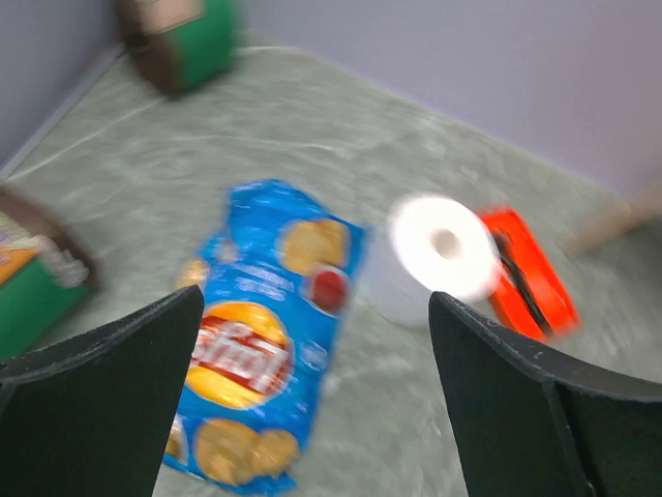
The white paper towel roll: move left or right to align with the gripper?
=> left
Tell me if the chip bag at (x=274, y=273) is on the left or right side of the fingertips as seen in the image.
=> left
